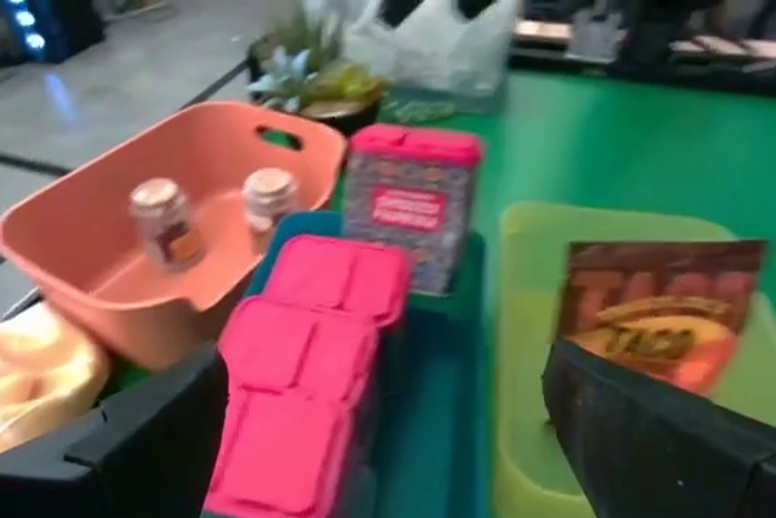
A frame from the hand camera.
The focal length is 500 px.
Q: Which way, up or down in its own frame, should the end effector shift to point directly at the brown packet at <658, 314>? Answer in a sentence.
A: You'd move down.
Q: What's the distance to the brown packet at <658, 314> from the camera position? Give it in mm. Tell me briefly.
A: Approximately 206mm.
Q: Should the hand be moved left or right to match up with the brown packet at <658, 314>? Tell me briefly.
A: Right for the brown packet at <658, 314>.
